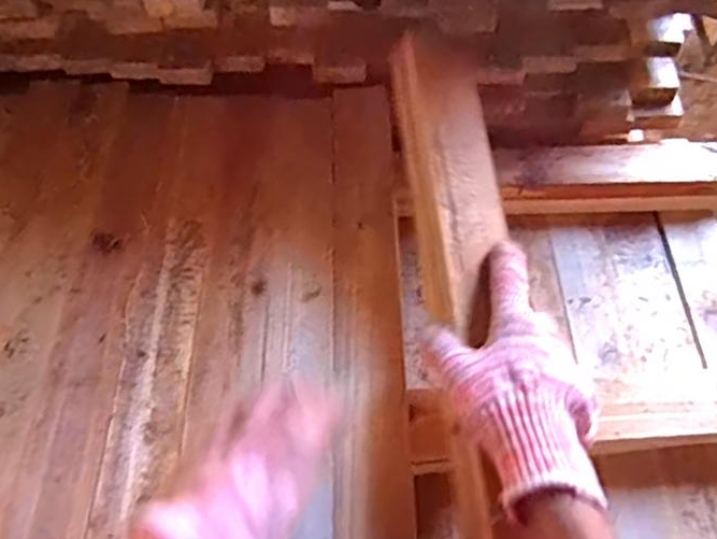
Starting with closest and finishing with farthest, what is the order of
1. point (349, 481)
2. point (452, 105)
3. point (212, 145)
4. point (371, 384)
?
point (349, 481), point (371, 384), point (452, 105), point (212, 145)

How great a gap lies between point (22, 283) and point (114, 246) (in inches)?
2.99

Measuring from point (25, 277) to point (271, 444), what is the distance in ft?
0.96

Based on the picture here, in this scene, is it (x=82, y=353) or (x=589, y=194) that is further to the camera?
(x=589, y=194)

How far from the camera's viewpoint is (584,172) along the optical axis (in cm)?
65.6

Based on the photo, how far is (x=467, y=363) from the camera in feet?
1.31

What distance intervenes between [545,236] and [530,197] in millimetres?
40

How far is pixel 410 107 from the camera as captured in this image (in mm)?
544

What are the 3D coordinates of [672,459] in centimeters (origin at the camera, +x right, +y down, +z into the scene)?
(23.9, 14.5, 50.7)

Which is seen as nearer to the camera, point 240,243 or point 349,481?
point 349,481

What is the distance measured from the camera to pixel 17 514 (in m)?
0.43

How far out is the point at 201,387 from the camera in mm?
486

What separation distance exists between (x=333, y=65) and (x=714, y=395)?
1.503 feet

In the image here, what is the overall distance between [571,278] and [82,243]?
0.43 m

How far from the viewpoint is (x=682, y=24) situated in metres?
0.70

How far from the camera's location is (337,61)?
694 mm

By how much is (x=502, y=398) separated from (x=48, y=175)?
1.565 feet

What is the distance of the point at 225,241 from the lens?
0.57 metres

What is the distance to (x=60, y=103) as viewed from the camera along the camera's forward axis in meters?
0.71

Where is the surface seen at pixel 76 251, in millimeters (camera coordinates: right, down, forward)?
(-233, -15, 575)

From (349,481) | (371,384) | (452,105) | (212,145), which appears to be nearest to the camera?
(349,481)

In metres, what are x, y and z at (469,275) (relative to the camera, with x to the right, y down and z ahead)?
(0.076, 0.005, 0.470)

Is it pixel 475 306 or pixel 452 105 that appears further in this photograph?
pixel 452 105
